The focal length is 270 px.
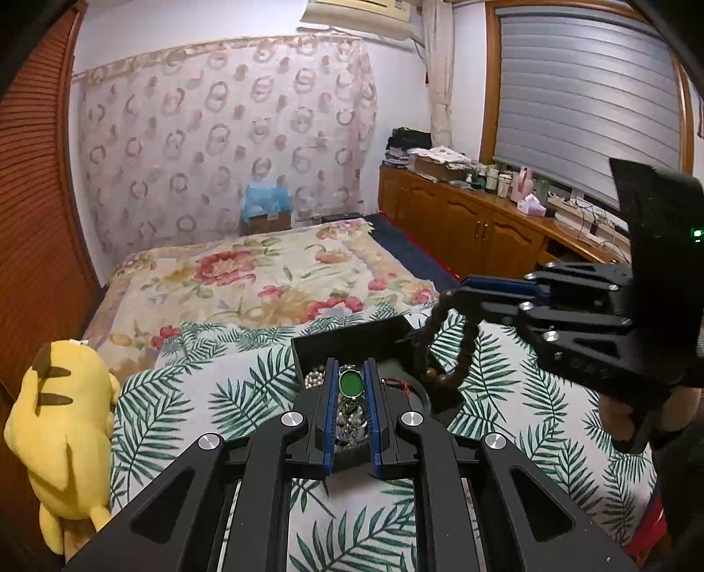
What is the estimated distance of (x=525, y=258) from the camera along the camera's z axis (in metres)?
1.183

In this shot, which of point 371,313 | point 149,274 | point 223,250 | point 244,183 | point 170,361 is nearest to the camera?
point 170,361

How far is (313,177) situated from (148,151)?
128.9 cm

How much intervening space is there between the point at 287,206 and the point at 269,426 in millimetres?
1991

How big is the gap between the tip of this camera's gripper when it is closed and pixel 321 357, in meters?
0.164

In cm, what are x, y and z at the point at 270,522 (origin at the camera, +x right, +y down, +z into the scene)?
(-1.8, 4.9, 4.2)

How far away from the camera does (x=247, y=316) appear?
2.587 ft

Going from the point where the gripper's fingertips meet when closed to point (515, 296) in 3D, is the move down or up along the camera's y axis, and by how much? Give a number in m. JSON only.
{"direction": "up", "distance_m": 0.036}

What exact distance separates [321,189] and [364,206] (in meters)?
0.425

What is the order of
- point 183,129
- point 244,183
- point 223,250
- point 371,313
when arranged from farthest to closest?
point 244,183
point 183,129
point 223,250
point 371,313

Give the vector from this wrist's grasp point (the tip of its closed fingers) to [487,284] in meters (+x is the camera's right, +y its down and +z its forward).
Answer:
(0.088, -0.045, 0.029)

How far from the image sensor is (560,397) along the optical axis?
0.267 metres

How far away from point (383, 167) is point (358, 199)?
1.180 ft

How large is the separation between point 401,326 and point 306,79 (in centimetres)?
203.7

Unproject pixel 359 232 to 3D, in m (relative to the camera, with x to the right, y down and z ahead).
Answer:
(0.038, -0.350, 1.380)

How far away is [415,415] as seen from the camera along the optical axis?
0.267 ft

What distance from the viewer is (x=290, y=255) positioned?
3.767ft

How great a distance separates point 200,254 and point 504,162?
6.629 ft

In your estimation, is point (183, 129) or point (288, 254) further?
point (183, 129)

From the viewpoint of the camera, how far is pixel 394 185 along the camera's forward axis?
2027mm

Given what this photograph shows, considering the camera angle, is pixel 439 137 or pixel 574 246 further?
pixel 439 137

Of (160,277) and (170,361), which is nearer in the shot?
(170,361)

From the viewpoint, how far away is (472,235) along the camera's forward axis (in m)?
1.475

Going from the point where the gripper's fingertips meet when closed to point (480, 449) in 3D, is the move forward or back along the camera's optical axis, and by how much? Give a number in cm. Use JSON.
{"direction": "back", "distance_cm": 6.6}

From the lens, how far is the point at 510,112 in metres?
1.328

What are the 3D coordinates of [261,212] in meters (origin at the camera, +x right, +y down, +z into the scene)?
(-0.639, -0.614, 1.775)

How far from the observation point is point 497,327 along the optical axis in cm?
37.8
